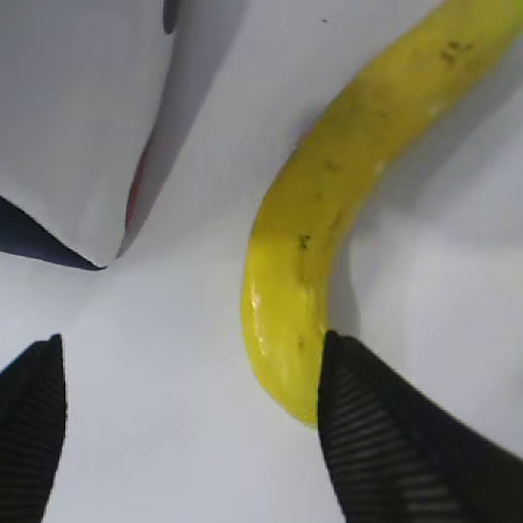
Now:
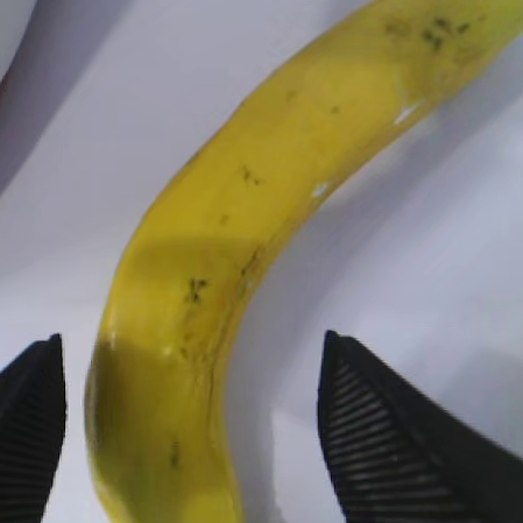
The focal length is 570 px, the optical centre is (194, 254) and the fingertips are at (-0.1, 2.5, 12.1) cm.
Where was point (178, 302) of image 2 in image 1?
[293, 250]
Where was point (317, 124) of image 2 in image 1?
[372, 126]
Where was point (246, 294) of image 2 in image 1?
[335, 240]
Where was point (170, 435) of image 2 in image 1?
[296, 330]
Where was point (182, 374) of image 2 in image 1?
[300, 293]
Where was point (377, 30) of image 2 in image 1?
[408, 58]
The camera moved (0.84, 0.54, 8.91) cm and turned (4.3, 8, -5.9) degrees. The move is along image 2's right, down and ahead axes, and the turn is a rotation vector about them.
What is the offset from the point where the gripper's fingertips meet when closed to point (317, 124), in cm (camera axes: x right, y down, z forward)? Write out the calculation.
In image 1: (372, 126)
Lens distortion: small
With the camera's turn undone = (372, 126) rotated by (-4.3, -8, 5.9) degrees = (296, 188)
Disparity in y = 188 - 124 = 64 px
Pixels from centre = 188 - 254 = -66 px
Depth = (focal length · move down - pixels from centre · move ahead) / disparity = (570 · 0.54 - (-66) · 8.91) / 64 = (307.8 - (-588.06)) / 64 = 895.86 / 64 = 14.0 cm
Right of the camera = (x - centre x) · depth / focal length = (317 - 194) · 14.0 / 570 = 3.0 cm
Down from the camera = (y - centre y) · depth / focal length = (124 - 254) · 14.0 / 570 = -3.2 cm
Offset = (right, down, depth) - fingertips = (3.0, -3.2, 14.0) - (-0.1, 2.5, 12.1) = (3.1, -5.7, 1.9) cm
Between the fingers? no
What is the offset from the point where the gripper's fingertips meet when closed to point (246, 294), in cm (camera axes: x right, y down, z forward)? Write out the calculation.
In image 1: (335, 240)
Lens distortion: small
With the camera's turn undone = (335, 240) rotated by (-4.3, -8, 5.9) degrees = (252, 293)
Disparity in x = 252 - 246 = 6 px, too small to triangulate
Depth ≈ 13.9 cm
Right of the camera = (x - centre x) · depth / focal length = (246 - 194) · 13.9 / 570 = 1.3 cm
Down from the camera = (y - centre y) · depth / focal length = (294 - 254) · 13.9 / 570 = 1.0 cm
Offset = (right, down, depth) - fingertips = (1.3, 1.0, 13.9) - (-0.1, 2.5, 12.1) = (1.4, -1.5, 1.8) cm
Between the fingers? no
